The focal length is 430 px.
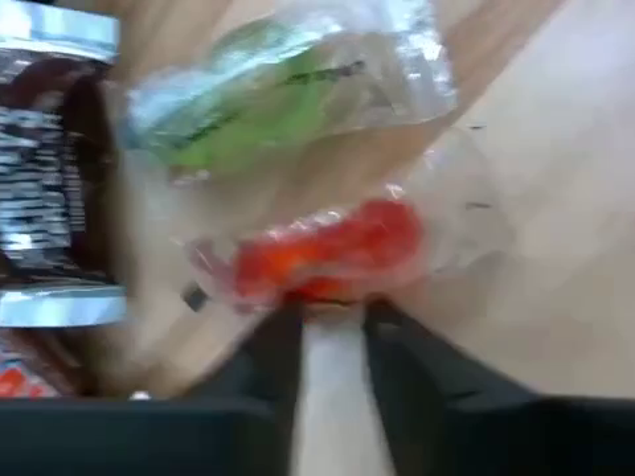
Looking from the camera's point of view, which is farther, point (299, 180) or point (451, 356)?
point (299, 180)

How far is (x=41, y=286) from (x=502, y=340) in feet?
0.368

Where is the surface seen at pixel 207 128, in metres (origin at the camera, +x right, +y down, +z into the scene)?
(-0.024, -0.023, 0.091)

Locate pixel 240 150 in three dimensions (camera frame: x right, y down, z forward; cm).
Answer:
(-1.7, -1.9, 9.2)

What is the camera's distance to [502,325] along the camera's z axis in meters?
0.102

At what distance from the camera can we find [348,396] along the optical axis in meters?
0.111

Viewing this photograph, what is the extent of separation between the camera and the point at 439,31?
0.091m

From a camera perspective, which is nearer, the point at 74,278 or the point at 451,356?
the point at 451,356

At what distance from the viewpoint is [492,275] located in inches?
3.95

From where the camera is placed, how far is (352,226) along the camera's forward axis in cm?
9.3

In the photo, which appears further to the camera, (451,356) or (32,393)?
(32,393)

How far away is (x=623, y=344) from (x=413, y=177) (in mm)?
61

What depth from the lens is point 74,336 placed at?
116 mm

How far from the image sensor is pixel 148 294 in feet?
0.364

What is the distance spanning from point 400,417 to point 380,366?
0.48 inches

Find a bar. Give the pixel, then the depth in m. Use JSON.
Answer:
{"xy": [39, 187], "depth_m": 0.095}

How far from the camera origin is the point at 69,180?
97mm

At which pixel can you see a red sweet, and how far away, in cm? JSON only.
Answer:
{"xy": [330, 251], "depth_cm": 9.3}
